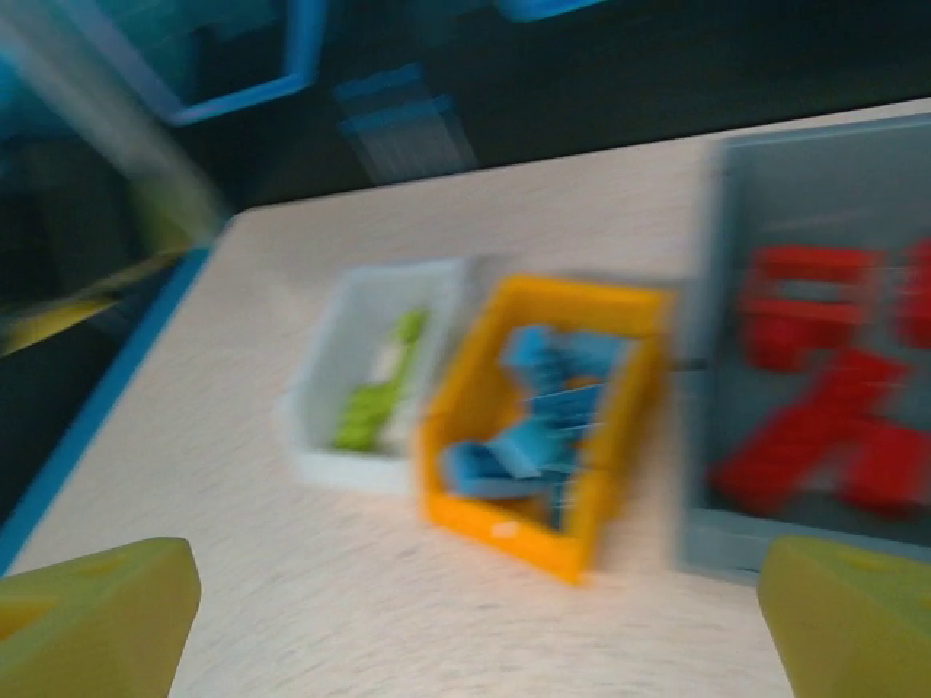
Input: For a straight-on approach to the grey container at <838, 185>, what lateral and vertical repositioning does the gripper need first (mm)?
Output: 225 millimeters to the right, then 13 millimeters up
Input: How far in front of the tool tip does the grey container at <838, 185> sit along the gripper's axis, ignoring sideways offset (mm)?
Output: about 289 millimeters
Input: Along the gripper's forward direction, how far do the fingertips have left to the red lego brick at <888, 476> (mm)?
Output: about 163 millimeters
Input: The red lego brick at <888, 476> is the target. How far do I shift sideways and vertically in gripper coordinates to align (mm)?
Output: 212 millimeters to the right, then 110 millimeters down
